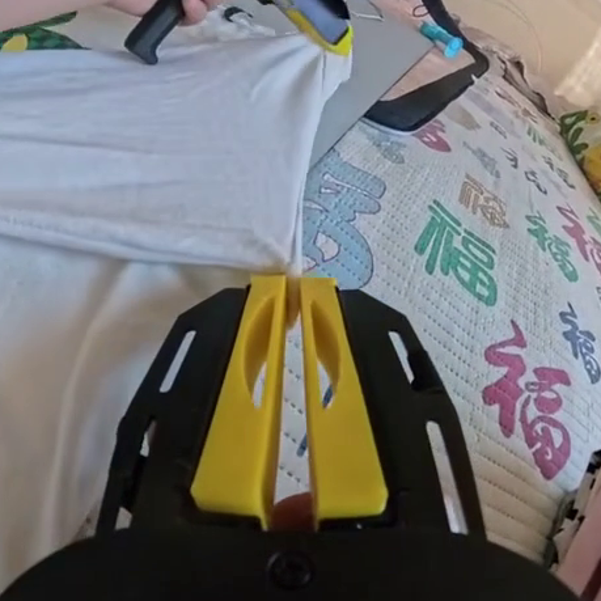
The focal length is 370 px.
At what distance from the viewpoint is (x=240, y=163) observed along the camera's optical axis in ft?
0.80

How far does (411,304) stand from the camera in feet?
0.93

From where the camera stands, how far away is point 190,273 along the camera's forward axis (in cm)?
20.2

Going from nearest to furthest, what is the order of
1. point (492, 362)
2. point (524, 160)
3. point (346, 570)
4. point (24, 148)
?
point (346, 570) < point (24, 148) < point (492, 362) < point (524, 160)

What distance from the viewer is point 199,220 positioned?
0.21 m

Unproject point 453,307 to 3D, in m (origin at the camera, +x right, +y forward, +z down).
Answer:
(0.132, 0.303, 0.006)

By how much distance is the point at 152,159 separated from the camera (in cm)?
21.9

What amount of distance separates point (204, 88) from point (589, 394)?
496 mm

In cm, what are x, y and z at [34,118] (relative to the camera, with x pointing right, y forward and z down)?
(-18.3, 19.4, -12.3)

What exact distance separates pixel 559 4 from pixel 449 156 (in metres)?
1.94

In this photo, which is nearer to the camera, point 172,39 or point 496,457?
point 496,457

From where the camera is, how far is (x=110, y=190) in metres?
0.20

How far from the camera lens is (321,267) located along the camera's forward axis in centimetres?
26.0

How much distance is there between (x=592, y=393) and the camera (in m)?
0.34

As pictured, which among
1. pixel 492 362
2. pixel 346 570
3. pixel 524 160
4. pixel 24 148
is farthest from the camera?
pixel 524 160

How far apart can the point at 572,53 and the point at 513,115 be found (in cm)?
116.0

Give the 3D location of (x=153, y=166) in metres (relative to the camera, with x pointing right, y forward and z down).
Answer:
(-0.094, 0.216, -0.085)

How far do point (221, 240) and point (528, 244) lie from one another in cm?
42.6

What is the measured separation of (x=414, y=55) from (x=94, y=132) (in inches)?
34.15

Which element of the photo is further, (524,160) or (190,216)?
(524,160)

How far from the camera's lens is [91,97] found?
0.731 feet

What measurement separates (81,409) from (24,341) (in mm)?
43
